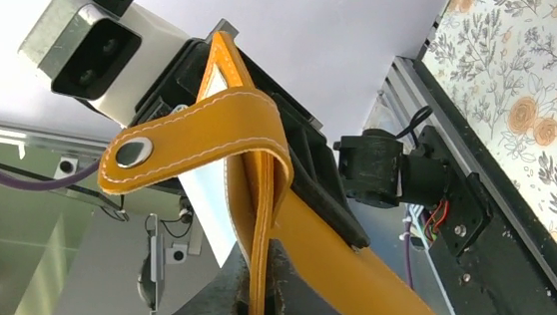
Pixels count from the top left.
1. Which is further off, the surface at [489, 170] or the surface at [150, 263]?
the surface at [150, 263]
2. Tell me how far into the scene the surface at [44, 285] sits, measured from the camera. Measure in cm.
340.0 centimetres
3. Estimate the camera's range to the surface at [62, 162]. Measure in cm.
86.3 centimetres
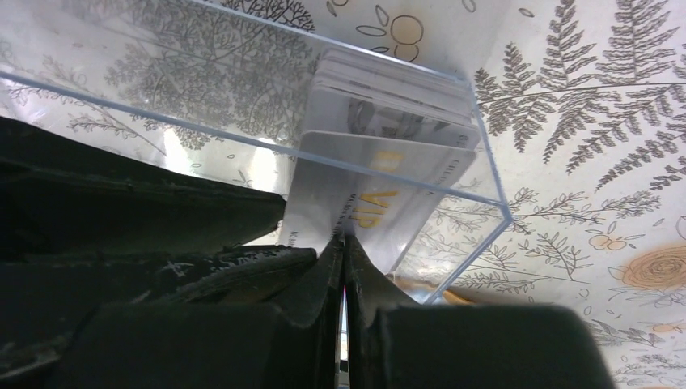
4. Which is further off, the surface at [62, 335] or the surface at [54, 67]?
the surface at [54, 67]
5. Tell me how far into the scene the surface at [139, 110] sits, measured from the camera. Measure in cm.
15.1 centimetres
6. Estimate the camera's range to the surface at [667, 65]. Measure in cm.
11.5 centimetres
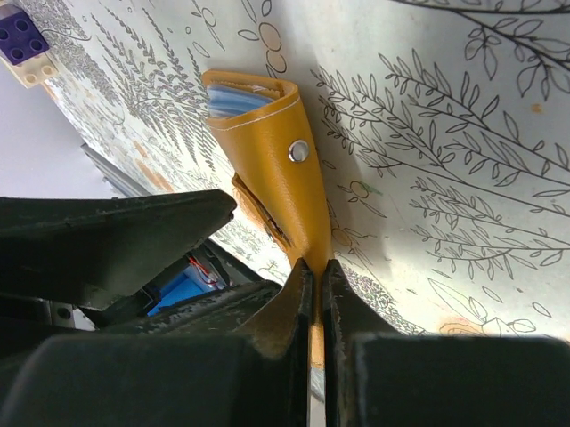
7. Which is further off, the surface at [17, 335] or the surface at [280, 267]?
the surface at [280, 267]
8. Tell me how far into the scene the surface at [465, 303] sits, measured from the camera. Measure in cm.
13.7 centimetres
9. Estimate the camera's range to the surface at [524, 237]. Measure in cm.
9.5 centimetres
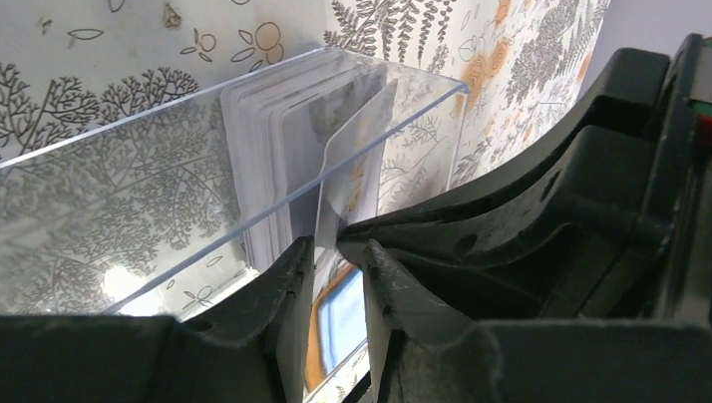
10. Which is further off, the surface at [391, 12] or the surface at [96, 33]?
the surface at [391, 12]
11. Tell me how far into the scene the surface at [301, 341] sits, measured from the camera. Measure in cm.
10.3 centimetres
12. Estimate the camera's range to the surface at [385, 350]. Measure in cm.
7.6 centimetres
